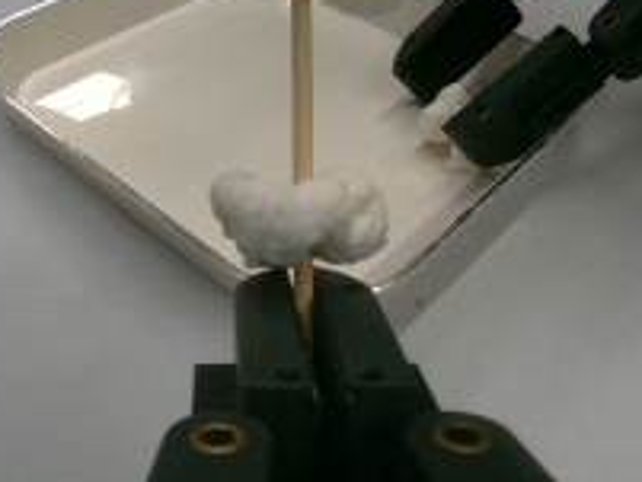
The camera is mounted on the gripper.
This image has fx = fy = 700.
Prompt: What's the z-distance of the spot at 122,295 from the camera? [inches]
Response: About 6.7 in

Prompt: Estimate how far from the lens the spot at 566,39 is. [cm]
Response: About 19.7 cm

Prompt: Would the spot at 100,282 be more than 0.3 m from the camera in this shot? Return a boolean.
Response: False

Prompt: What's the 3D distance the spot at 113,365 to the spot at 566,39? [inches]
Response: About 5.7 in

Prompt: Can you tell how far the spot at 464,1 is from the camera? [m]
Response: About 0.226 m

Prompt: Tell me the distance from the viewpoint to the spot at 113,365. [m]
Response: About 0.156 m

